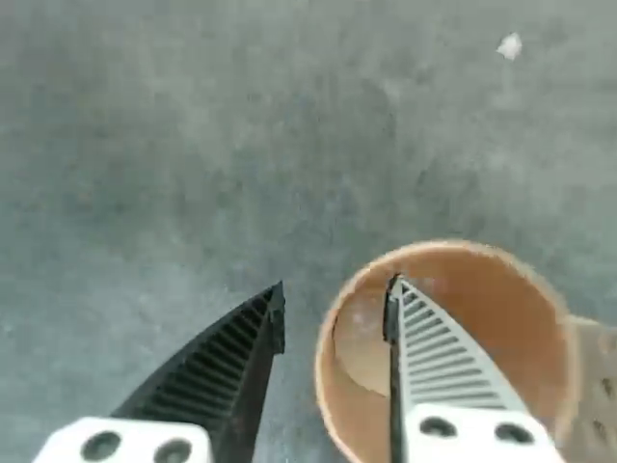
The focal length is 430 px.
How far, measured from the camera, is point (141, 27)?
24.7 cm

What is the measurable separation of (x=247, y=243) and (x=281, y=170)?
0.042 m

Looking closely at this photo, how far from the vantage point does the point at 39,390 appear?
20.9 cm

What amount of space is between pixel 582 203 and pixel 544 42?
0.299 ft

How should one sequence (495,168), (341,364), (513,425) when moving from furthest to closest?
(495,168), (341,364), (513,425)

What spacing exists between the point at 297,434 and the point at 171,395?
0.436 feet

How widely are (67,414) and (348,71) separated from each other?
0.731 ft

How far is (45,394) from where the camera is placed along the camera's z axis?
20.9cm

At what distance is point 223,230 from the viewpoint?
8.76 inches

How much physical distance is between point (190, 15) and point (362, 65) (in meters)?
0.102

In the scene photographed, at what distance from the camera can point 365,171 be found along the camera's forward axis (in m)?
0.227

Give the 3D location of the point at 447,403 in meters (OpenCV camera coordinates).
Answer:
(0.027, 0.033, 0.083)

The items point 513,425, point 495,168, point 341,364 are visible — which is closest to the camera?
point 513,425

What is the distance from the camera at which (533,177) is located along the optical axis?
0.225m

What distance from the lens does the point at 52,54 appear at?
24.6 centimetres

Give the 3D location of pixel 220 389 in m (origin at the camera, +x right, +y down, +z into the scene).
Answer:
(-0.018, 0.034, 0.092)

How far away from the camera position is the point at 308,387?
0.681 ft

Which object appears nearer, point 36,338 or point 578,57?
point 36,338

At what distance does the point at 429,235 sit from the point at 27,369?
0.683ft

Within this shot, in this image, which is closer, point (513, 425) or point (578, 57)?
point (513, 425)

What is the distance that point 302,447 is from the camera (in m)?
0.203

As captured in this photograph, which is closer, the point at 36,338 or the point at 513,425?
the point at 513,425

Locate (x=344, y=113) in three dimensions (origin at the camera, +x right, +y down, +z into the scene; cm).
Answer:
(2.0, -6.3, 23.4)
